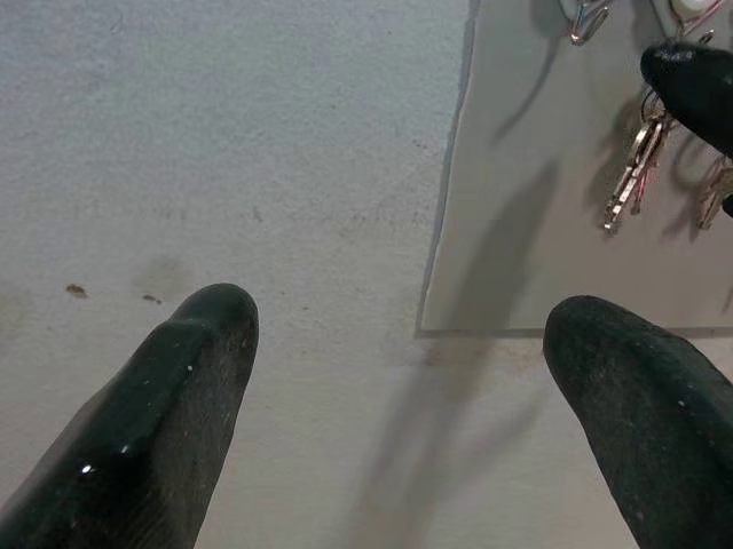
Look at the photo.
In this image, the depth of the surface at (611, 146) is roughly 24.9 cm.
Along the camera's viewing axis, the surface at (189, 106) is 21.3 cm out.
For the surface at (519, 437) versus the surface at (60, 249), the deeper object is the surface at (519, 437).
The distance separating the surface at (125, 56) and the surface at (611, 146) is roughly 24.1 cm.
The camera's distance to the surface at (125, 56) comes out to 20.1 cm.
